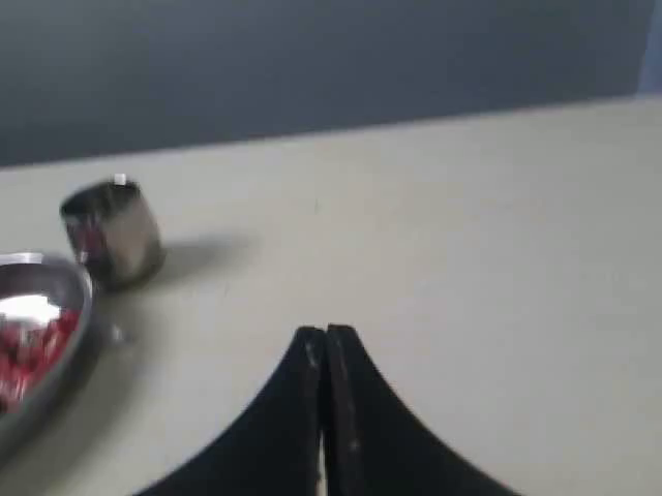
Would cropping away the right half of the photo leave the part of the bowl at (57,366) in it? yes
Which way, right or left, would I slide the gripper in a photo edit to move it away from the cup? right
